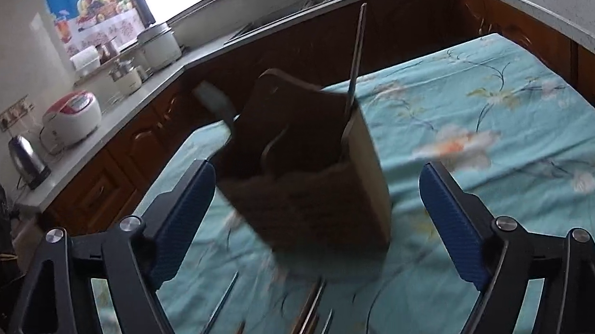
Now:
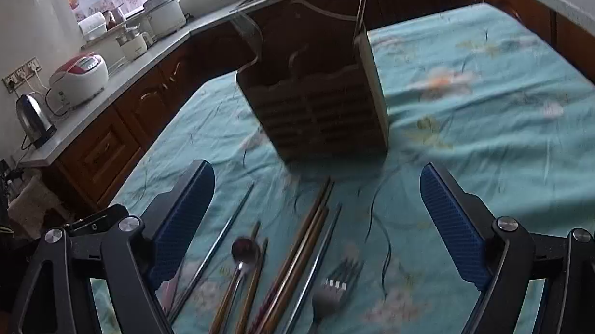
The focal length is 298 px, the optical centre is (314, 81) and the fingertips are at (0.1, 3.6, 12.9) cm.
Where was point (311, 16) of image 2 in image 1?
[291, 91]
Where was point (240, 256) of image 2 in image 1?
out of view
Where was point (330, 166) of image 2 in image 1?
[322, 260]
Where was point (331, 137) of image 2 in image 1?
[321, 232]
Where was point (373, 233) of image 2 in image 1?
out of view
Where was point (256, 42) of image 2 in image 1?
[228, 120]
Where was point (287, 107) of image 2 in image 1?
[266, 203]
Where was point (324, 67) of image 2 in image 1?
[307, 160]
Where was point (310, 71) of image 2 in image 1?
[289, 168]
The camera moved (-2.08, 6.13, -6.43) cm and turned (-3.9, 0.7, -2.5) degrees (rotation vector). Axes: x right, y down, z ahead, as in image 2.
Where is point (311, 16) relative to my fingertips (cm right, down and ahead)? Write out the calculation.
Match in image 1: (291, 91)
Lens distortion: small
Corrected for the turn = (291, 91) rotated by (3.9, -0.7, 2.5) degrees = (287, 70)
Disparity in y = 70 − 16 = 54 px
Pixels from centre = 70 − 81 = -11 px
Depth = (focal length × move down − pixels from centre × move ahead) / disparity = (298 × 6.13 − (-11) × (-6.43)) / 54 = (1826.74 − 70.73) / 54 = 1756.01 / 54 = 32.5 cm
Right of the camera = (x − centre x) × depth / focal length = (311 − 314) × 32.5 / 298 = -0.3 cm
Down from the camera = (y − centre y) × depth / focal length = (16 − 81) × 32.5 / 298 = -7.1 cm
Offset = (right, down, depth) − fingertips = (-0.3, -7.1, 32.5) − (0.1, 3.6, 12.9) = (-0.4, -10.7, 19.6) cm
Is that point where the fingertips would close? no
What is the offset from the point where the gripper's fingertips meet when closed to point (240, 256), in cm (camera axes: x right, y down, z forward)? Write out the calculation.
Match in image 1: out of view, so can't triangulate
Depth by eye ≈ 23.3 cm
Right of the camera ≈ -6.9 cm
Down from the camera ≈ 16.1 cm
Offset = (right, down, depth) − fingertips = (-6.9, 16.1, 23.3) − (0.1, 3.6, 12.9) = (-7.0, 12.5, 10.4) cm
Is that point where the fingertips would close? no
